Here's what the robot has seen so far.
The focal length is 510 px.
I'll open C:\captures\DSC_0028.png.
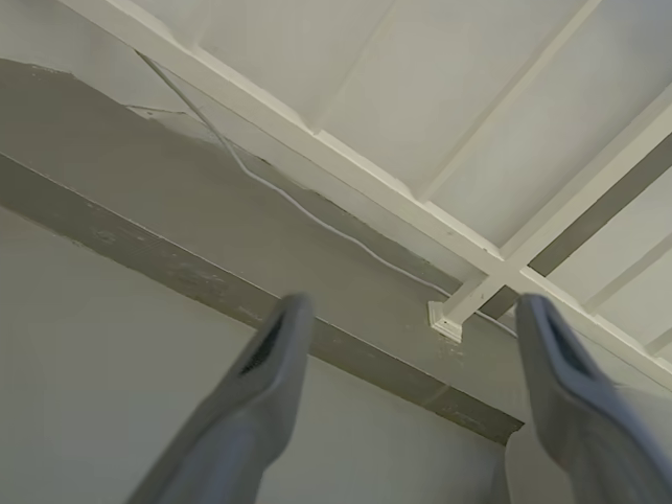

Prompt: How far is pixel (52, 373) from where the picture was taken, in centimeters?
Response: 58.4

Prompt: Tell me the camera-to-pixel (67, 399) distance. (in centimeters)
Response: 57.1

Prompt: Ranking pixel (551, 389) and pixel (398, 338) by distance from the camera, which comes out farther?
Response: pixel (398, 338)

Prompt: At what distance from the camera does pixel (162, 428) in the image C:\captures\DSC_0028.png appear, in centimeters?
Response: 60.5

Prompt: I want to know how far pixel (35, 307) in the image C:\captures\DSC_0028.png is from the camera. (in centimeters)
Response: 62.8

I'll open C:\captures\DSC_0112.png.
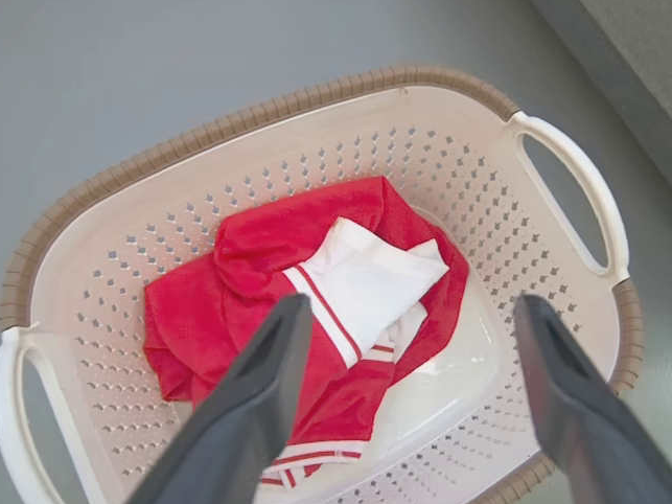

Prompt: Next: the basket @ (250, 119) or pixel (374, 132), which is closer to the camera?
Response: basket @ (250, 119)

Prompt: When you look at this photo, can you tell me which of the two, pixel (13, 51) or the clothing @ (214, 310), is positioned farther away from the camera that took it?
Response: pixel (13, 51)

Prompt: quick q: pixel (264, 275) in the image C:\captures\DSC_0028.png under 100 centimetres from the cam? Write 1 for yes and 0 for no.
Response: 1

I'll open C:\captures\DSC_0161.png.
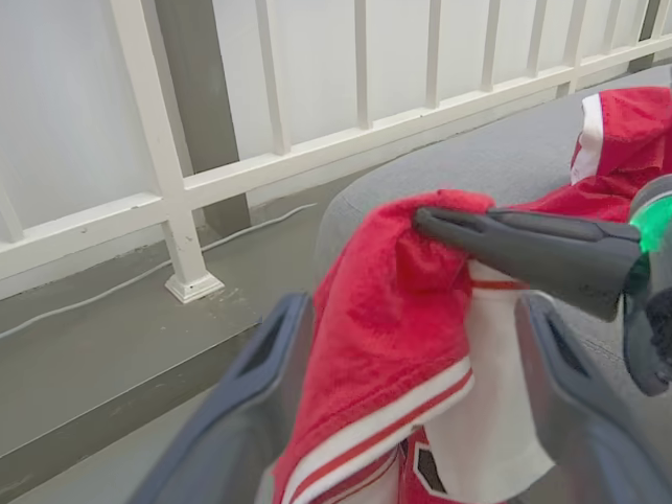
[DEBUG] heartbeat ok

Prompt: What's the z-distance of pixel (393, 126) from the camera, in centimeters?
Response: 102.1

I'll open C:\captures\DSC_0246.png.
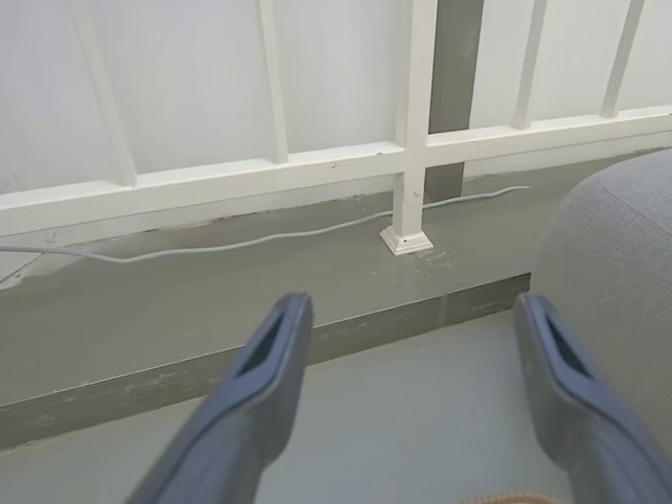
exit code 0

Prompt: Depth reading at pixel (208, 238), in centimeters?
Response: 93.2

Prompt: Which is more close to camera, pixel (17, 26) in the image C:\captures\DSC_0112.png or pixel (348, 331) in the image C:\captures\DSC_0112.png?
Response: pixel (348, 331) in the image C:\captures\DSC_0112.png

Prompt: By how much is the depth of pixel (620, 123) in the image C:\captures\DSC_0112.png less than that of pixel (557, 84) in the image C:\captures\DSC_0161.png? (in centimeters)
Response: 90.5

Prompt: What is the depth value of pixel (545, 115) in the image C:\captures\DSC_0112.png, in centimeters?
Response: 46.8

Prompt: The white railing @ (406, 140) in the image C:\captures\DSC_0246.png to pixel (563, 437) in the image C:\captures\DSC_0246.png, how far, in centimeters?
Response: 71.9

